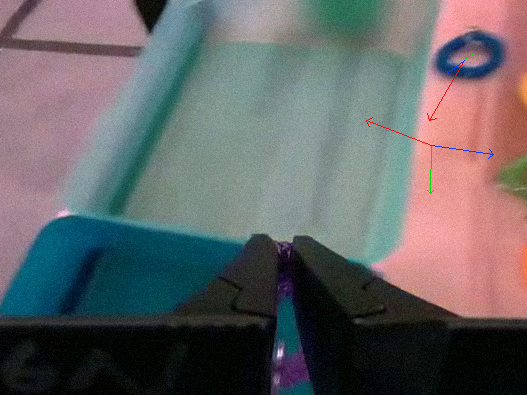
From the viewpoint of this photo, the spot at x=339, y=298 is 6.5 cm away.
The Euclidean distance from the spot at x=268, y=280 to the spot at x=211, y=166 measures 26.6 cm.
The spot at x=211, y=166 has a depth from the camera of 33.0 cm.
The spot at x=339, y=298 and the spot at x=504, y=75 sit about 35.6 cm from each other.
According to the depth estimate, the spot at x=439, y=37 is 35.9 cm from the camera.
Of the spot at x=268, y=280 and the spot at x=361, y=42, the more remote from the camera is the spot at x=361, y=42.
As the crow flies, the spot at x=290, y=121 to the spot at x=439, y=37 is 17.4 cm.
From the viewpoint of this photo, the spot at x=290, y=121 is 33.8 cm away.
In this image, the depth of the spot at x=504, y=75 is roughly 32.9 cm.
